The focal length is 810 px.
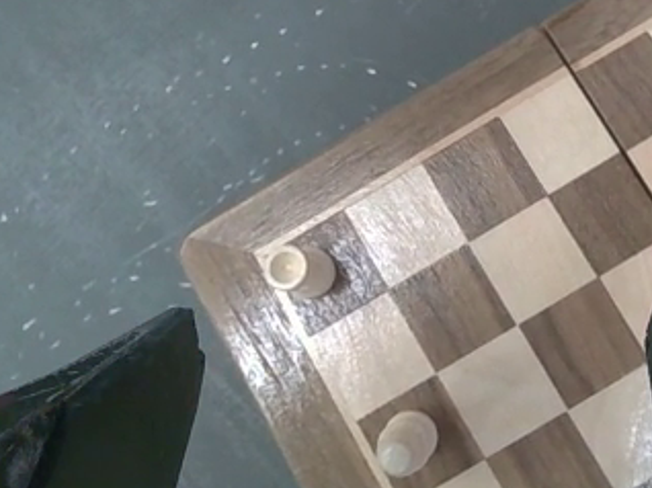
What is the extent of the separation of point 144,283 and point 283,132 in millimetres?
75

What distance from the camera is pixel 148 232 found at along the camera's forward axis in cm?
30.8

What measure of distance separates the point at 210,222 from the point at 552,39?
0.13 meters

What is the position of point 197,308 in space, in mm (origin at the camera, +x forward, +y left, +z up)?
(300, 45, -23)

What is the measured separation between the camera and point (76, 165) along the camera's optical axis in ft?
1.04

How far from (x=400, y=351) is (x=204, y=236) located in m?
0.08

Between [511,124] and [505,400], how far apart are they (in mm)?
89

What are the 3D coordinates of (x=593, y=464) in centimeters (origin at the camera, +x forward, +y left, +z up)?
(24.1, -8.2, -6.8)

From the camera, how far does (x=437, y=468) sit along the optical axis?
251 millimetres

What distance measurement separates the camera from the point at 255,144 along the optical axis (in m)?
0.30

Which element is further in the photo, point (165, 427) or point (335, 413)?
point (335, 413)

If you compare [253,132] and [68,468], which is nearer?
[68,468]

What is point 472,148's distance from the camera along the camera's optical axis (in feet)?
0.85

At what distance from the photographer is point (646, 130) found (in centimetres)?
24.6

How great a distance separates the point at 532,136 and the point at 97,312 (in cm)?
17.0

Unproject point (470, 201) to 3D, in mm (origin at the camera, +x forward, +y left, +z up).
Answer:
(257, -47, 14)

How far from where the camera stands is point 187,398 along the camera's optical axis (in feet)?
0.48

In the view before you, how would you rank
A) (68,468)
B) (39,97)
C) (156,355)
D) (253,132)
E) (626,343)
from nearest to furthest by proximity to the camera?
(68,468) → (156,355) → (626,343) → (253,132) → (39,97)

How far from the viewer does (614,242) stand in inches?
9.66

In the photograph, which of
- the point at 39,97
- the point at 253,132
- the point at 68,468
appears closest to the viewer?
the point at 68,468

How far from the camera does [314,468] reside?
26.0 cm

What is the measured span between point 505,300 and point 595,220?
1.52 inches

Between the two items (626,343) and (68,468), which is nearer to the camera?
(68,468)
